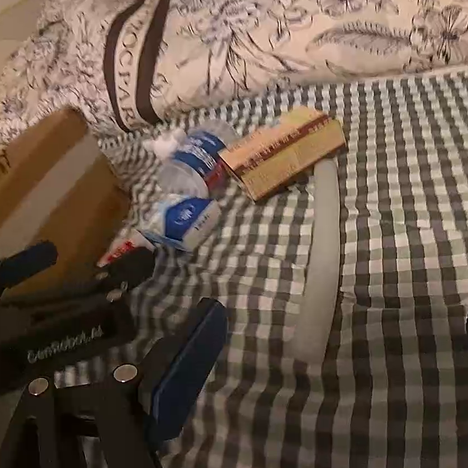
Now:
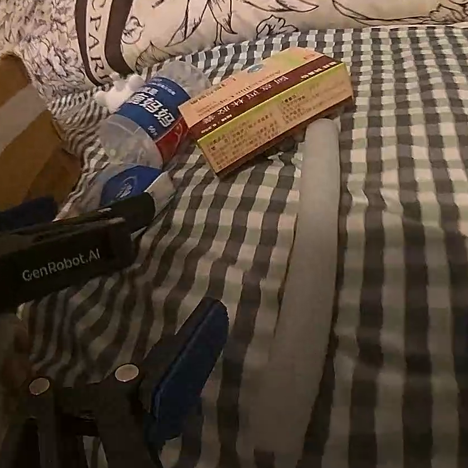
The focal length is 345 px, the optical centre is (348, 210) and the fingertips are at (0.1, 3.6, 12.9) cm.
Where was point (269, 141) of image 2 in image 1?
[290, 177]
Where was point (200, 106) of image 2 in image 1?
[238, 154]
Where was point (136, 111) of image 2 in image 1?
[187, 157]
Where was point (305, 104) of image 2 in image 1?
[312, 150]
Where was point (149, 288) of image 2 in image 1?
[213, 277]
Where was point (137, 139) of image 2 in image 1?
[191, 177]
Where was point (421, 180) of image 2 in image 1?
[393, 196]
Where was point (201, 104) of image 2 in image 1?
[239, 152]
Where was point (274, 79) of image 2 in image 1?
[290, 134]
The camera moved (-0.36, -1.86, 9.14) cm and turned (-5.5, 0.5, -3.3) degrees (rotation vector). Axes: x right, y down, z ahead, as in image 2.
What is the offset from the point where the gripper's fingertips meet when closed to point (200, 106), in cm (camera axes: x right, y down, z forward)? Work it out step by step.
In image 1: (238, 154)
Lens distortion: too large to triangulate
Estimated depth ≈ 20.2 cm
Right of the camera ≈ -9.6 cm
Down from the camera ≈ -6.7 cm
Offset = (right, down, depth) - fingertips = (-9.6, -6.7, 20.2) - (0.1, 3.6, 12.9) = (-9.7, -10.3, 7.3) cm
Would closing now pinch that exact spot? no
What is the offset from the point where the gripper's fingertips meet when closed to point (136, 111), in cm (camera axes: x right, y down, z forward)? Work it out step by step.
In image 1: (187, 157)
Lens distortion: too large to triangulate
Estimated depth ≈ 19.4 cm
Right of the camera ≈ -14.3 cm
Down from the camera ≈ -6.6 cm
Offset = (right, down, depth) - fingertips = (-14.3, -6.6, 19.4) - (0.1, 3.6, 12.9) = (-14.4, -10.2, 6.5) cm
Would closing now pinch that exact spot? no
